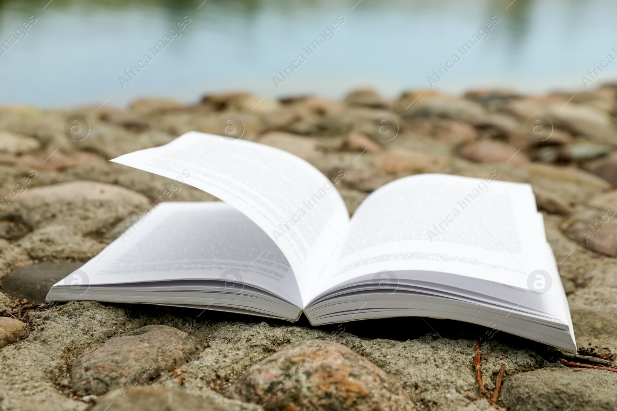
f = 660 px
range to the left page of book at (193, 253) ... 34.6 centimetres.
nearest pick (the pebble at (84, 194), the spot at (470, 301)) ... The spot at (470, 301).
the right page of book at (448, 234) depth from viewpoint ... 34.0 centimetres.
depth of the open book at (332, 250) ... 35.8 centimetres.
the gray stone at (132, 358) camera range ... 28.7 centimetres.
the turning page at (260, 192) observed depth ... 33.5 centimetres.
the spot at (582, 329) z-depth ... 34.3 centimetres.
